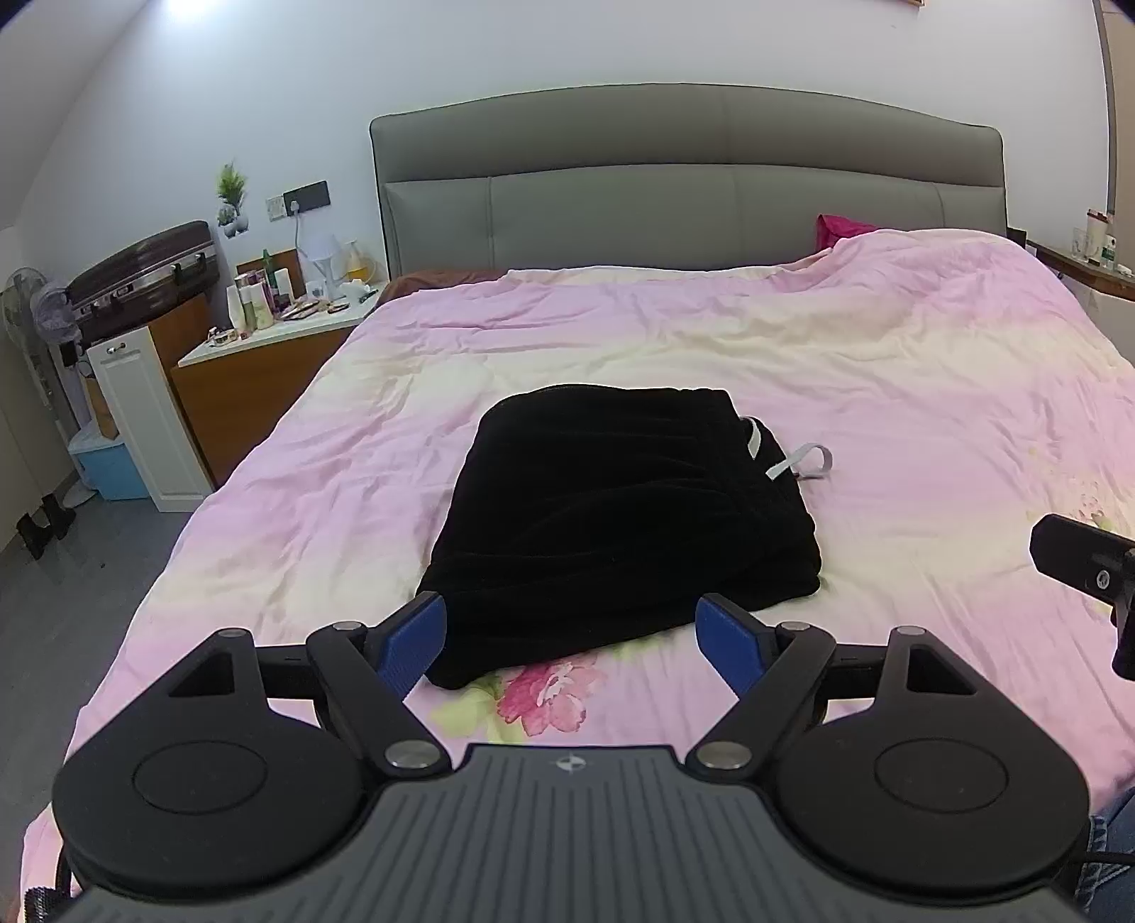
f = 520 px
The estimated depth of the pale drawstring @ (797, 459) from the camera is 51 cm.
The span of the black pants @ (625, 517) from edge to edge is 34 cm.
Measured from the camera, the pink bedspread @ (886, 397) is 61 cm away.
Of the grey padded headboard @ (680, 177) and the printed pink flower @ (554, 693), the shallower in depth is the printed pink flower.
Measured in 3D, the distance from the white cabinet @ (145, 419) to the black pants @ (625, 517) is 179 cm.
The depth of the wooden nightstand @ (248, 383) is 126 cm.
